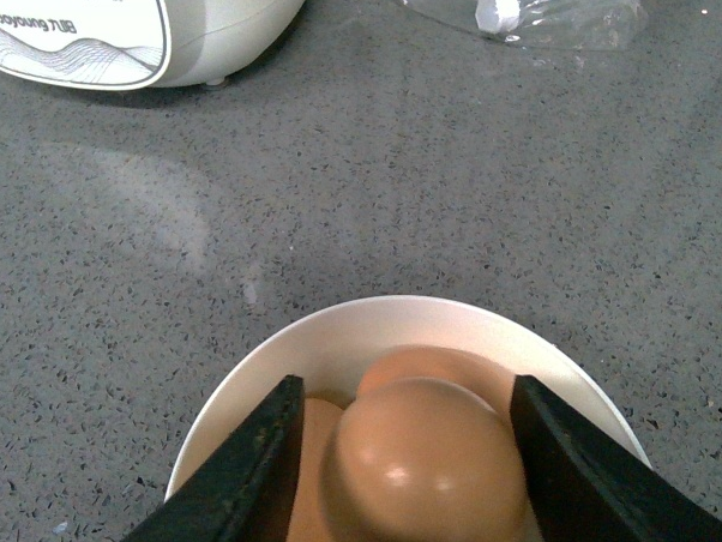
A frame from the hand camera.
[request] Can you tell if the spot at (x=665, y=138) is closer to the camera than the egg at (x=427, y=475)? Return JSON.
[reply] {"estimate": false}
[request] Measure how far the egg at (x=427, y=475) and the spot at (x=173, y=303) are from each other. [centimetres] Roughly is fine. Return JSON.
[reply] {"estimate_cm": 15}
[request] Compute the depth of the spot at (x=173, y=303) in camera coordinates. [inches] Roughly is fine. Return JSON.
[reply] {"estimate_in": 8}
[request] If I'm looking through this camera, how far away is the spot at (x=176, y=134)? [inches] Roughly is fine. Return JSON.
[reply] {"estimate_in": 11}
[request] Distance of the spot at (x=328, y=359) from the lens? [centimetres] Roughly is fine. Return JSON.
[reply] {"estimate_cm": 14}
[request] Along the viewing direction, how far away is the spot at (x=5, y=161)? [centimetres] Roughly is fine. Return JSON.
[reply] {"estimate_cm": 27}
